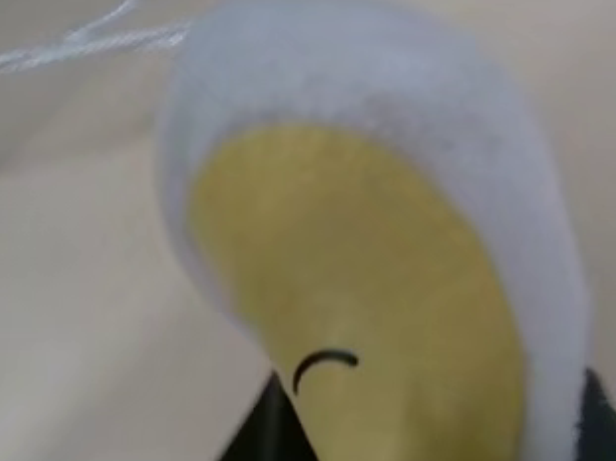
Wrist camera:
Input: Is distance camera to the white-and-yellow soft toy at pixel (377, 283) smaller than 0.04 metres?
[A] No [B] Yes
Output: A
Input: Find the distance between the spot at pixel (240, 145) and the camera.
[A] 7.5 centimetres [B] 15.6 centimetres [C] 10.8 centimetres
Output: A
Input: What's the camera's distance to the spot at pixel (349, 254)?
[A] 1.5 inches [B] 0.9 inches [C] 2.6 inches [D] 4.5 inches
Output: C
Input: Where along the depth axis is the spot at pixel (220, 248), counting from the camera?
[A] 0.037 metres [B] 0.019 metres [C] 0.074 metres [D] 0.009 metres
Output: C
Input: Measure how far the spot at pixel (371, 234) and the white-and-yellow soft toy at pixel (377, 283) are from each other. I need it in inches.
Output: 0.2 inches
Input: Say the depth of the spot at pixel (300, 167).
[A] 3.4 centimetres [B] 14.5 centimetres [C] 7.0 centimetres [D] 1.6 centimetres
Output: C
